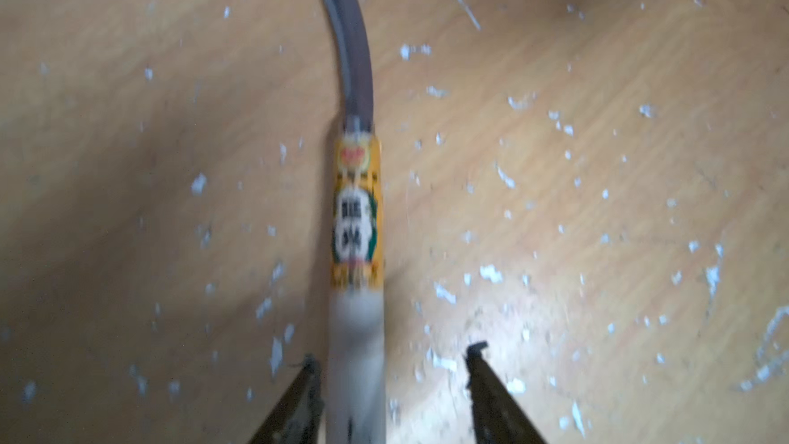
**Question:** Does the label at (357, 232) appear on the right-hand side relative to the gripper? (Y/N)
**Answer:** N

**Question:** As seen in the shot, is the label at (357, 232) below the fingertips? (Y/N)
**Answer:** N

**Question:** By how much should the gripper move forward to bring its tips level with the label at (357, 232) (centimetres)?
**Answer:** 4.3 cm

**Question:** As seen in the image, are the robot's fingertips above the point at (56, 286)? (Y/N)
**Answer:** N

